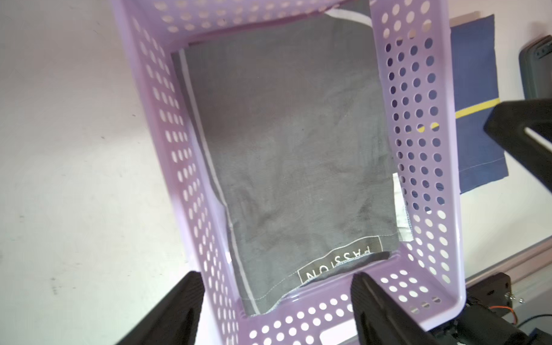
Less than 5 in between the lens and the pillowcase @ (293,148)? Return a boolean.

false

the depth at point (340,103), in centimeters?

21.1

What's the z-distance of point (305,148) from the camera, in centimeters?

21.1

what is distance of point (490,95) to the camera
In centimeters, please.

28.2

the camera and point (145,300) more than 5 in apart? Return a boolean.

true

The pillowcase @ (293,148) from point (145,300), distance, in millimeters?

227

